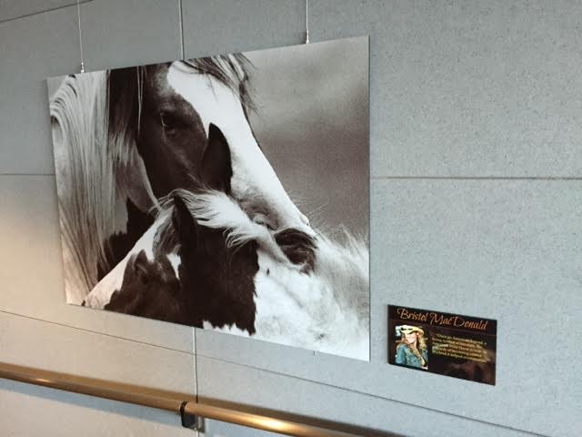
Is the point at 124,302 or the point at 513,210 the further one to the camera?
the point at 124,302

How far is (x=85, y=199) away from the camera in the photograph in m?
2.15

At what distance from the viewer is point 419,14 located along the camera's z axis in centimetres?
141

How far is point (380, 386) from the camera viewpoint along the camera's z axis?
162 centimetres

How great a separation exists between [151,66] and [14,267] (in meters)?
1.43

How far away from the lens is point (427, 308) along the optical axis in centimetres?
150

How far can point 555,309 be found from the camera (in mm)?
1332

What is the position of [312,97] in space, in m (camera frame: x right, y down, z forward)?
(0.07, -0.42, 1.57)

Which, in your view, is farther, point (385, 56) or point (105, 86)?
point (105, 86)

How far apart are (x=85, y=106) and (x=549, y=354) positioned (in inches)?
81.5

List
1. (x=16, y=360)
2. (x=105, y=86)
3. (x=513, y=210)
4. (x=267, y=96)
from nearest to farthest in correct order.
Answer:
(x=513, y=210)
(x=267, y=96)
(x=105, y=86)
(x=16, y=360)

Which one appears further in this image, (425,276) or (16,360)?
(16,360)

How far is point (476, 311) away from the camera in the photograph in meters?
1.43

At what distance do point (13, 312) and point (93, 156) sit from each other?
1138mm

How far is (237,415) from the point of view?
184cm

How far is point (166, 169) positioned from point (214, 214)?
0.98 ft

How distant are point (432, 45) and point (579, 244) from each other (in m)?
0.72

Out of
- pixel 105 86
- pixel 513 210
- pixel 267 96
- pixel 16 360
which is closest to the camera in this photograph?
pixel 513 210

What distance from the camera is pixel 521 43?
1.29 metres

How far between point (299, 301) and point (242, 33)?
103 cm

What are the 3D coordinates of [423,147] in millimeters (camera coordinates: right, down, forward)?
(424, -226, 1457)

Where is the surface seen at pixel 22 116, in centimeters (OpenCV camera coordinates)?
(-137, -52, 232)

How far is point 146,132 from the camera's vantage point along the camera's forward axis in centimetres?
193
